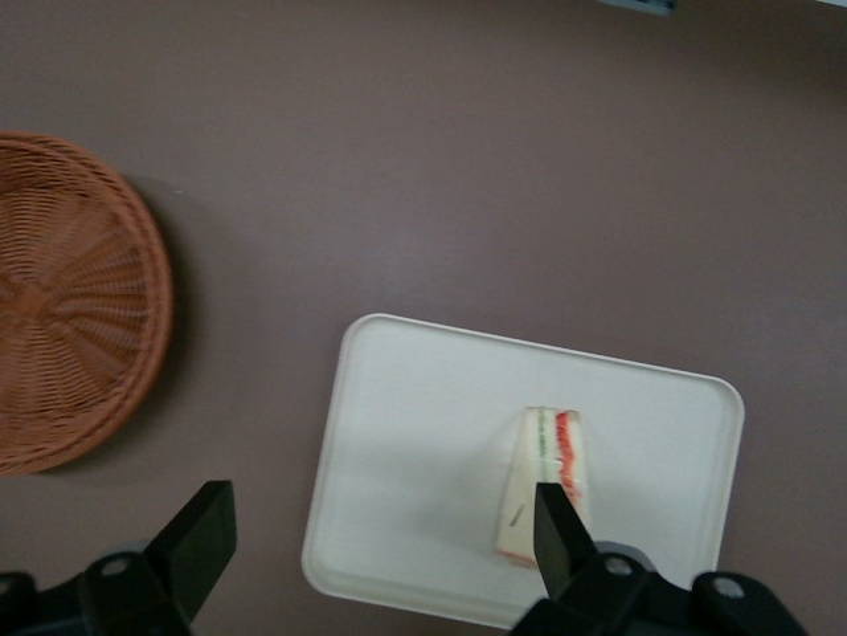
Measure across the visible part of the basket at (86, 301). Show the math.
Actual size ≈ 25.4 cm
Edge pixels: (86, 151), (86, 451)
Size in pixels = 451 − 151 = 300 px
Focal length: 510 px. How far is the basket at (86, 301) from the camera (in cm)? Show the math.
Depth = focal length × actual size / size in pixels = 510 × 25.4 / 300 = 43.2 cm
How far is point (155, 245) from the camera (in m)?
0.43
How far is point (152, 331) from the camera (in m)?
0.43
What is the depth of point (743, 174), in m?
0.49
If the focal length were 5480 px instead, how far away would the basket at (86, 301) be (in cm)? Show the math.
Depth = focal length × actual size / size in pixels = 5480 × 25.4 / 300 = 464.0 cm
